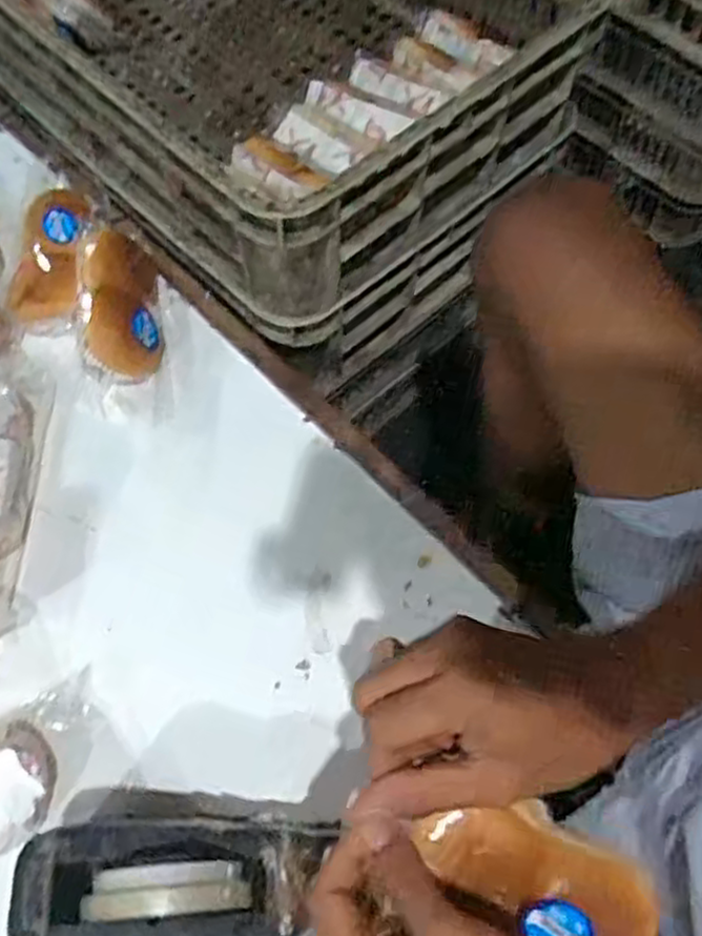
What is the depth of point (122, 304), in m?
0.664
